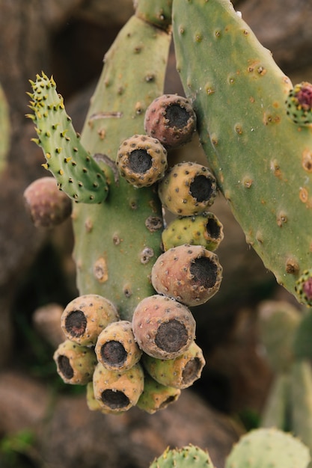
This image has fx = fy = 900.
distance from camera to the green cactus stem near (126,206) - 0.70 m
